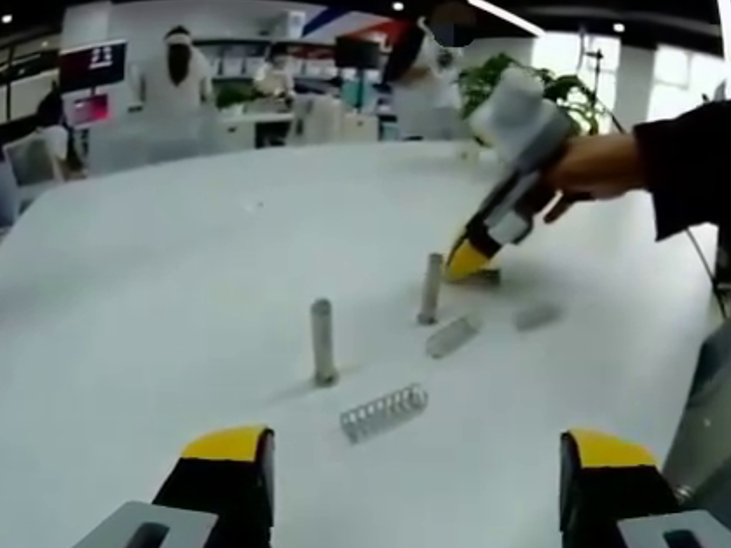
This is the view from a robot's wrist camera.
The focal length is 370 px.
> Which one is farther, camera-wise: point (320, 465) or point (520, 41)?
Point (520, 41).
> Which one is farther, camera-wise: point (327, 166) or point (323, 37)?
Point (323, 37).
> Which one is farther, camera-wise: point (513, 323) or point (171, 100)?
Point (171, 100).
